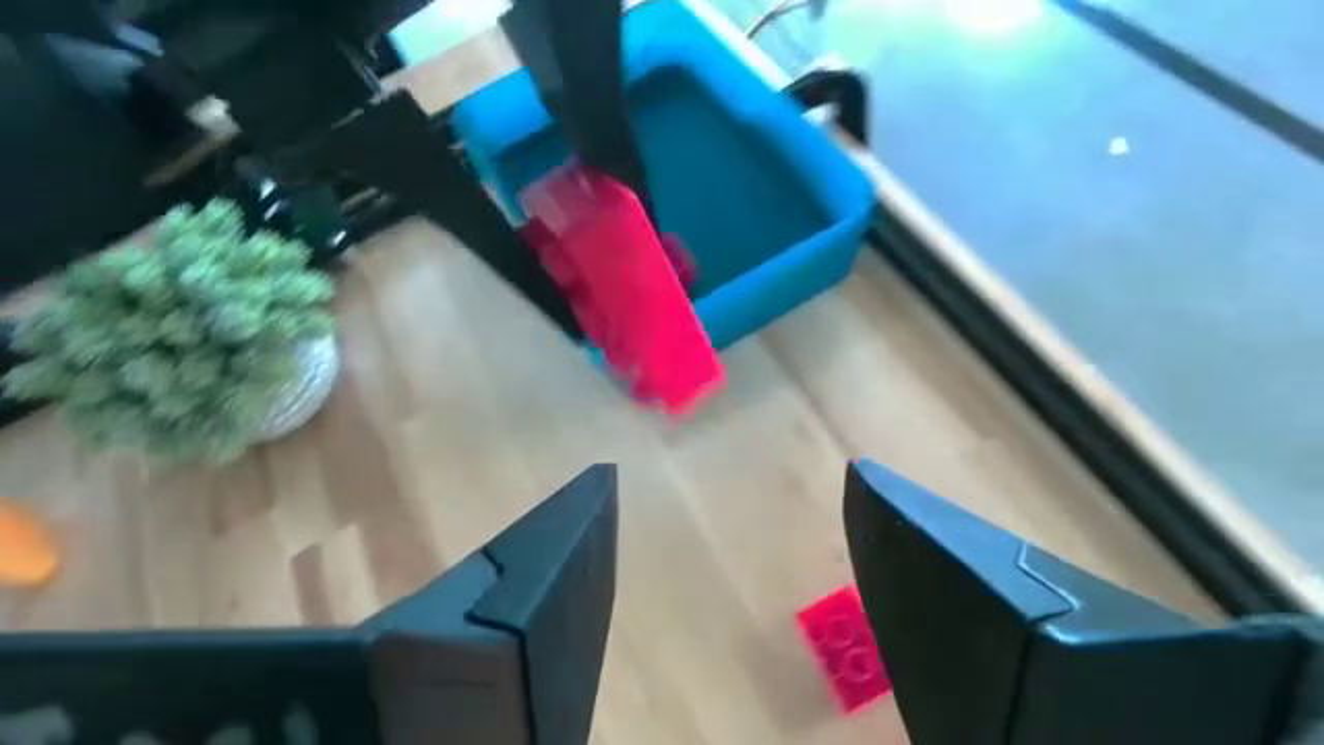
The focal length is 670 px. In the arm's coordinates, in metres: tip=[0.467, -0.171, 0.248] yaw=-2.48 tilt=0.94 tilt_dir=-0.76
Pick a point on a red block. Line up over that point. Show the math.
Red block: at (834, 621)
Spot straight below the gripper: (797, 689)
Offset right in the image ≈ 0.020 m
Offset up in the image ≈ 0.025 m
Image right, in the arm's axes = (cos(yaw), sin(yaw)) = (cos(-2.48), sin(-2.48)) = (-0.789, -0.614)
Image up, in the arm's axes = (-sin(yaw), cos(yaw)) = (0.614, -0.789)
Move = offset right · image right + offset up · image up = 0.020 · (-0.789, -0.614) + 0.025 · (0.614, -0.789) = (0.000, -0.032) m
Target = tip + move = (0.467, -0.171) + (0.000, -0.032) = (0.467, -0.203) m
Length of the move = √(0.000² + (-0.032)²) = 0.032 m
Lined up before moving (within 0.02 m)? 0.032 ≥ 0.02, so no
